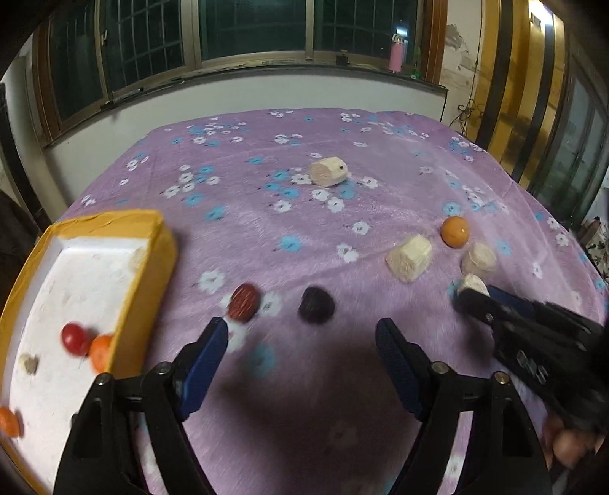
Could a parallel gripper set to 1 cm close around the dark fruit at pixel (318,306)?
No
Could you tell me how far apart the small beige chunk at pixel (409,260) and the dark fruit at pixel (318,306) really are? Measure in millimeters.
73 mm
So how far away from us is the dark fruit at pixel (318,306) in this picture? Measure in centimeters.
14.6 cm
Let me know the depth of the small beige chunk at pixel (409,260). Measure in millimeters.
156 mm
